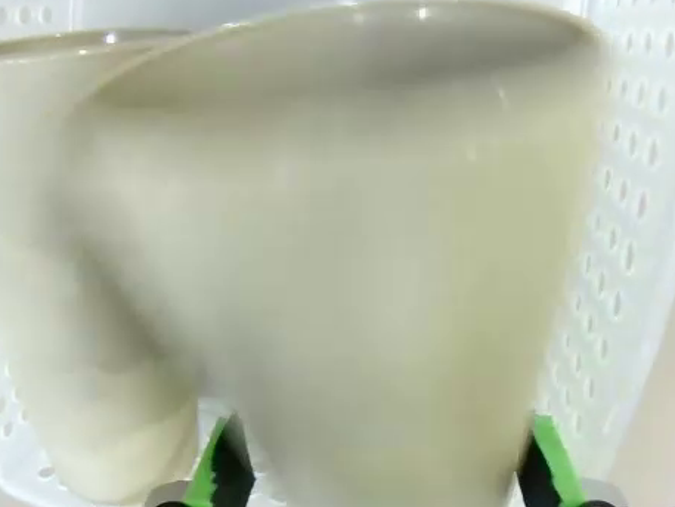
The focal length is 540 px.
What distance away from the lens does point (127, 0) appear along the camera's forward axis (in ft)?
0.635

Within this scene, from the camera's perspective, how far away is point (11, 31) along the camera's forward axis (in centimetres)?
16.5

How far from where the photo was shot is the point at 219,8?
0.187 meters

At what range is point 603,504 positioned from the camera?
3.42 inches

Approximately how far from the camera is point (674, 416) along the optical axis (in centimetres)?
18.3

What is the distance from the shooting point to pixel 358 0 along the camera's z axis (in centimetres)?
17.5

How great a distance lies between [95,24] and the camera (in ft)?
0.651

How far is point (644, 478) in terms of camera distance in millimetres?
191

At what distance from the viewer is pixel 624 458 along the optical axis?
191mm
